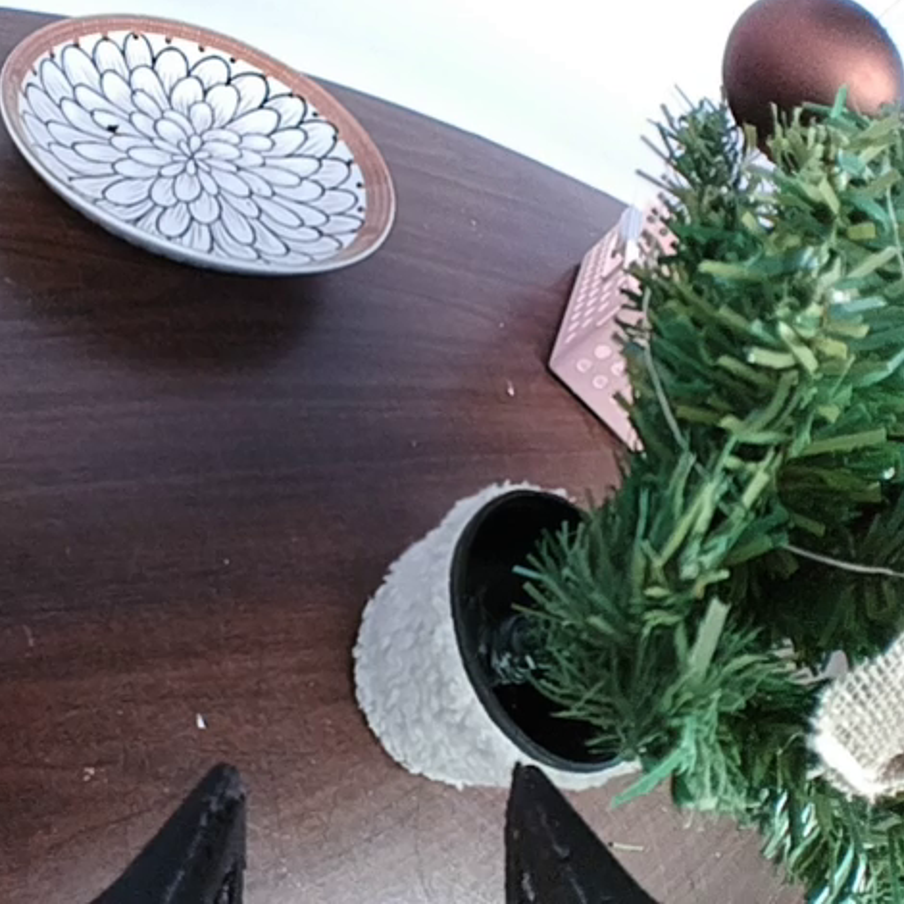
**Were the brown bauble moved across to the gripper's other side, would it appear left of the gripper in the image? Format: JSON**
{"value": "yes"}

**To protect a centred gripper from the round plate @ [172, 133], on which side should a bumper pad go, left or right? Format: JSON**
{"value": "left"}

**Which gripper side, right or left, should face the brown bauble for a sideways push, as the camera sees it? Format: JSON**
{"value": "right"}

